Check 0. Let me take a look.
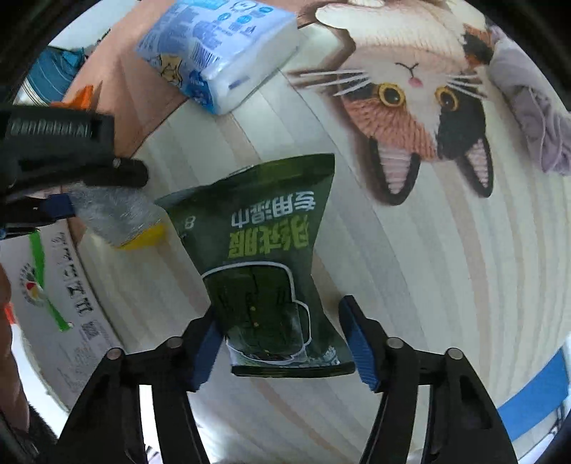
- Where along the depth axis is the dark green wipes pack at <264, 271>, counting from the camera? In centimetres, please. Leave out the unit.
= 8.5
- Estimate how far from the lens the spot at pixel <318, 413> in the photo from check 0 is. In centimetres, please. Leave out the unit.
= 15.4
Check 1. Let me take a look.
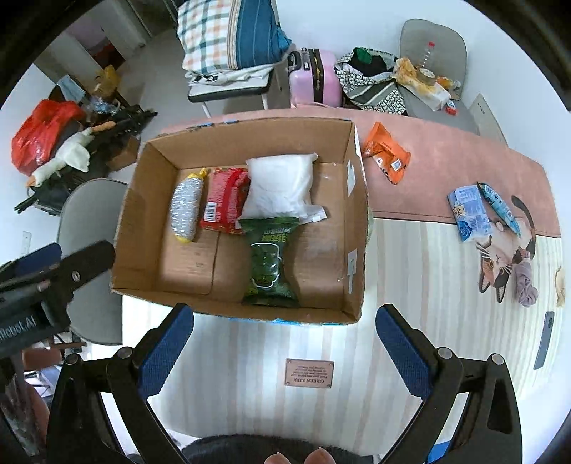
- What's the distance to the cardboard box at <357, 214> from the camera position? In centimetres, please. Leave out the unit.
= 26.3
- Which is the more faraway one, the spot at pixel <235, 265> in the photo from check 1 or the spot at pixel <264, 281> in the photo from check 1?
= spot at pixel <235, 265> in the photo from check 1
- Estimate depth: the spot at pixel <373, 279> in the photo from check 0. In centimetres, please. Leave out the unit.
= 12.3
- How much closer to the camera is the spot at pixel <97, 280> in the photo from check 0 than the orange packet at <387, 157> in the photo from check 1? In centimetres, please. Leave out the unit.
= 14.8
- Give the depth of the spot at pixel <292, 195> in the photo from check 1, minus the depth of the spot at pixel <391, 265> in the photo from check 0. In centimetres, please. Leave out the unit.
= 18.0
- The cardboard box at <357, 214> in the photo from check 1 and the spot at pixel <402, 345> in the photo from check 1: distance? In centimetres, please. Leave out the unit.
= 20.6
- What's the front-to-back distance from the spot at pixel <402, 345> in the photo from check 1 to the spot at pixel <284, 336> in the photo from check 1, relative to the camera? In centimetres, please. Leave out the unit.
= 24.1
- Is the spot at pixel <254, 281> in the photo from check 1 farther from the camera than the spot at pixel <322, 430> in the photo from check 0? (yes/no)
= yes
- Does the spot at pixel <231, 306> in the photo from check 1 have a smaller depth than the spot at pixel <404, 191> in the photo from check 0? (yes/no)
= no
